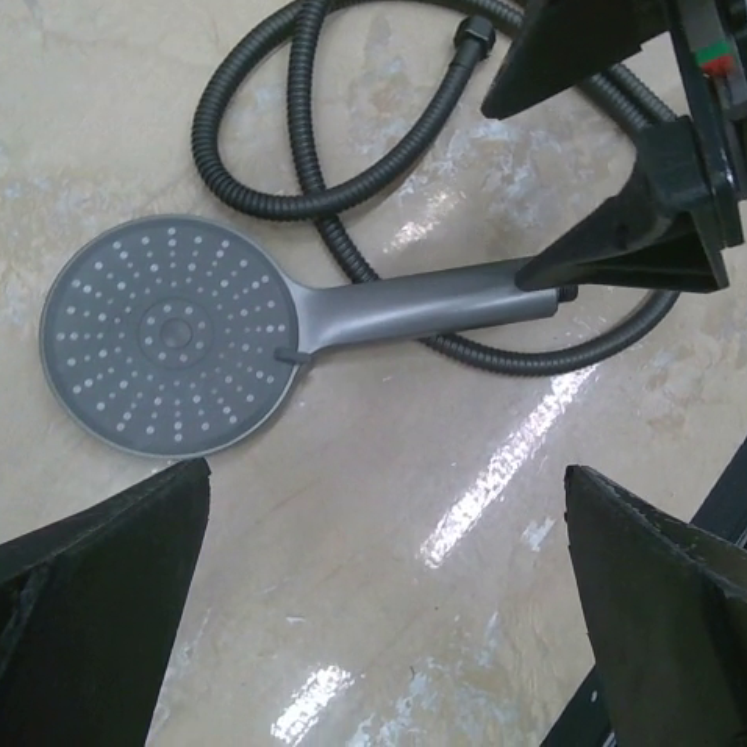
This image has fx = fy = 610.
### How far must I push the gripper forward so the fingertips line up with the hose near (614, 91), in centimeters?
29.9

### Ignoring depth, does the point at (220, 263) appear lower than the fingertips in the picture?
No

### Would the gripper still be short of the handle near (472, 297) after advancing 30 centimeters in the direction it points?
No

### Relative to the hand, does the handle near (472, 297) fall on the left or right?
right

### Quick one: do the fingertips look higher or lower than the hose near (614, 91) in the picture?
Lower

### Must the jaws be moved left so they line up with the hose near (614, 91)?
No

